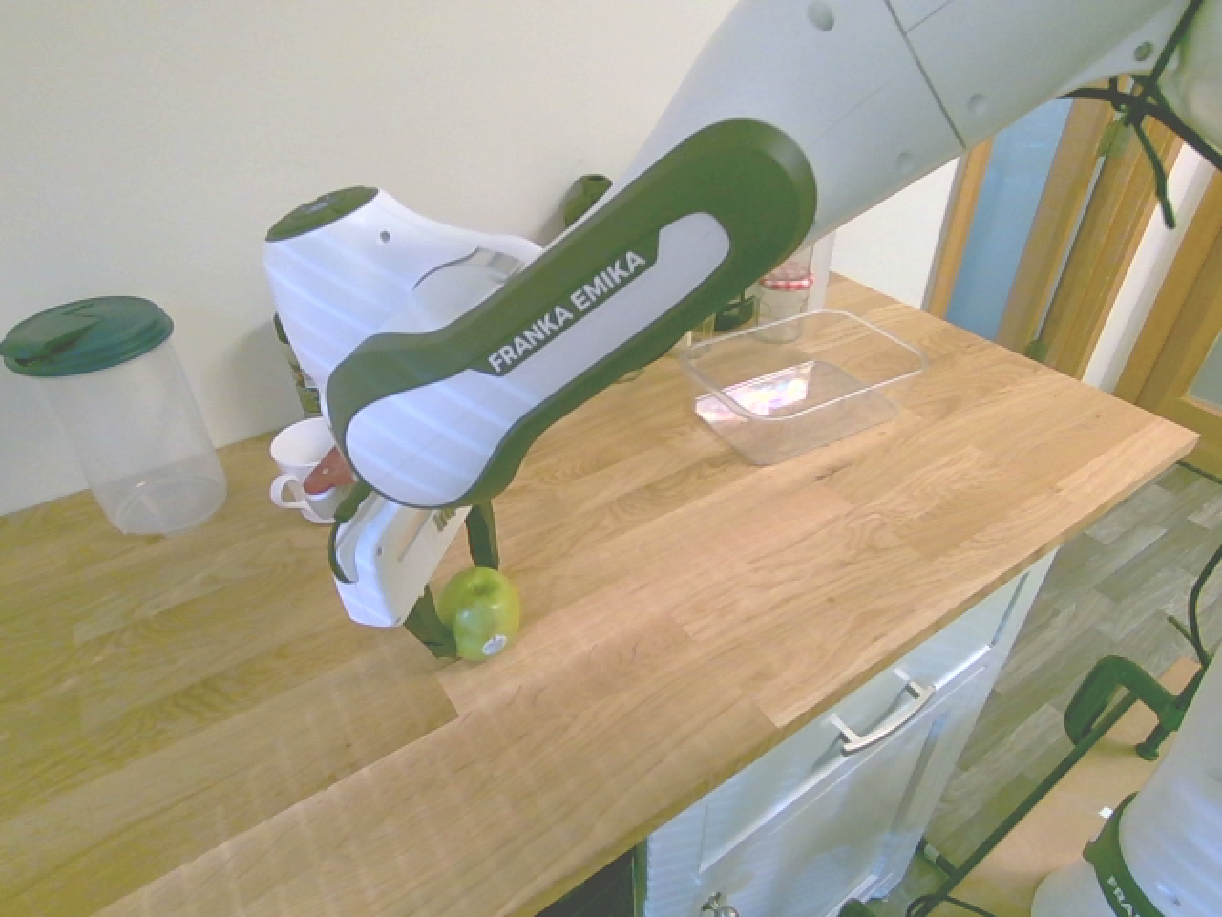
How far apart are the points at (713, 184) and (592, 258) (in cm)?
5.3
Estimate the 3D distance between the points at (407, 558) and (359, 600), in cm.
4.0
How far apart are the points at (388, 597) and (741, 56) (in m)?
0.371
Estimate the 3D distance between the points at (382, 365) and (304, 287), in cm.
11.0
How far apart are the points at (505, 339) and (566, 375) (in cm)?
3.0
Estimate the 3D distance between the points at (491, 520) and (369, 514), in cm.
16.7
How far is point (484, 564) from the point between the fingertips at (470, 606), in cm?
4.1
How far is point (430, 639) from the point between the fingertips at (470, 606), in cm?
5.5
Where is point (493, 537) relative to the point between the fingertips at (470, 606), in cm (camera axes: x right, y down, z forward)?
1.8, -5.8, 0.7
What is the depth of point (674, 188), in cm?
27.6
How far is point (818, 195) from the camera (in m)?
0.286
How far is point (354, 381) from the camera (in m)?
0.344
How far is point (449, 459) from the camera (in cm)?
34.7
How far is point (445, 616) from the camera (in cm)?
57.7
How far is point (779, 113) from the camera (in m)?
0.273
